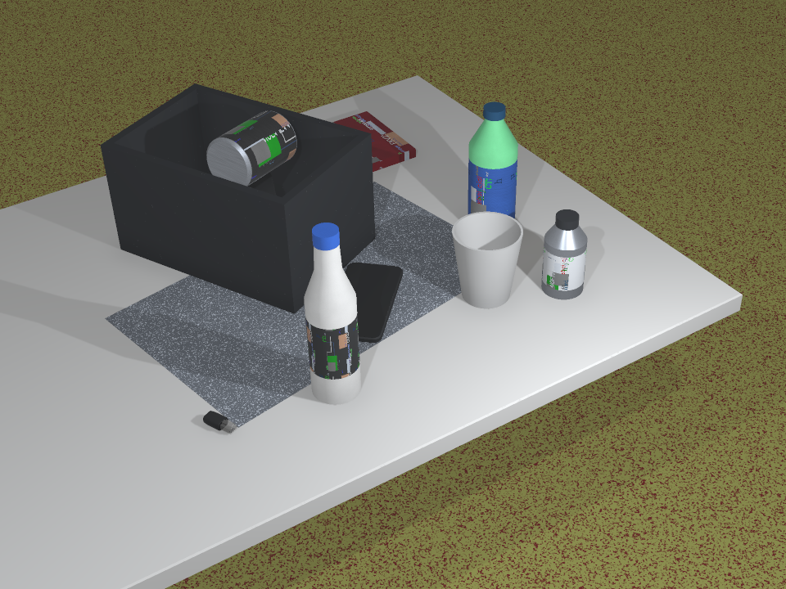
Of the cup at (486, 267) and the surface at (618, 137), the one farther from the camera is the surface at (618, 137).
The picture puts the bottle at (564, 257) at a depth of 1.56 metres.
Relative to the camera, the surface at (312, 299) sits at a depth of 1.36 metres.
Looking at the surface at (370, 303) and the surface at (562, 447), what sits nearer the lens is the surface at (370, 303).
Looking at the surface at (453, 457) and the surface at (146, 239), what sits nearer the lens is the surface at (146, 239).
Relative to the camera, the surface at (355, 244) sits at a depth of 1.67 metres.
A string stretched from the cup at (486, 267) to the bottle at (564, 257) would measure 0.11 metres.
